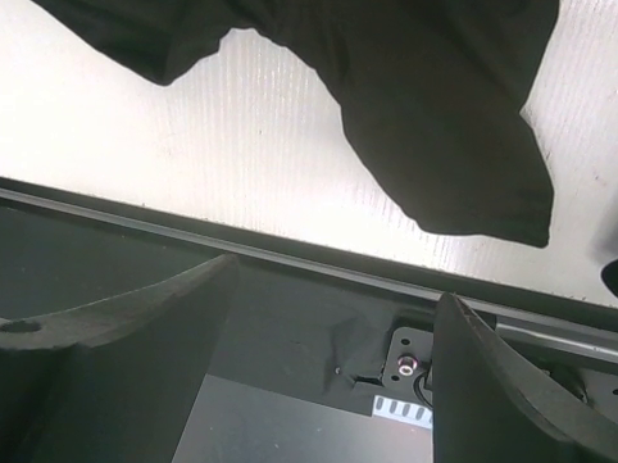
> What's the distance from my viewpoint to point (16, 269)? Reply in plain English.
Its depth is about 414 mm.
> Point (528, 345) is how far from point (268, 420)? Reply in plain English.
About 258 mm.
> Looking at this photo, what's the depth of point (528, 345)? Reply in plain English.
Roughly 315 mm from the viewpoint.
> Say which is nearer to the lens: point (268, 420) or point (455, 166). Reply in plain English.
It's point (455, 166).
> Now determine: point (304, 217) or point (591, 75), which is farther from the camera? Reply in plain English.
Point (304, 217), I'd say.
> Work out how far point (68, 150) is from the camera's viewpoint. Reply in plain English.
Maybe 335 mm.
